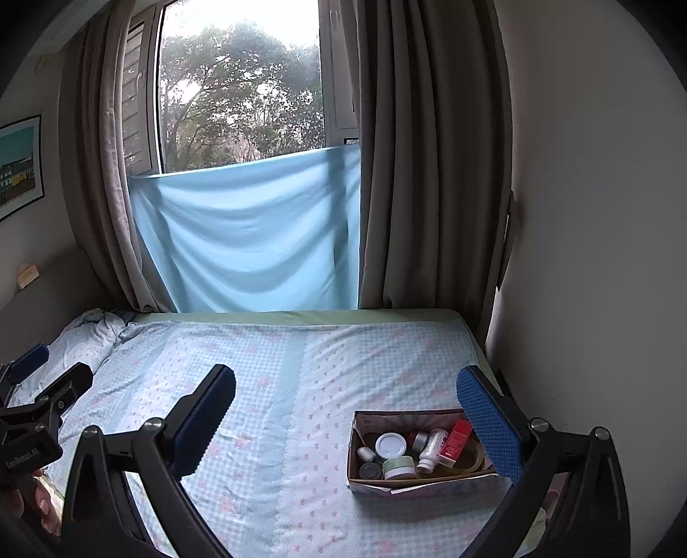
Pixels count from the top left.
Quick one: the white-lidded jar at (x=391, y=445) nearer the lens than the checked bed at (x=275, y=386)? (yes/no)
=> Yes
Between the white-lidded jar at (x=391, y=445) and the red carton at (x=456, y=437), how far is it? In cm, please. A rough figure will do.
=> 15 centimeters
what is the distance from camera to the point at (x=186, y=302) minus the distance to the red carton at (x=456, y=437)
In cm, please. A rough figure will do.
=> 86 centimeters
Tell me the distance from the viewpoint to the point at (x=251, y=330). In cm, please. A rough figure will do.
=> 96 centimeters
How much distance separates the camera from the point at (x=407, y=293)? In cm, please. A rough figure will do.
=> 105 centimeters
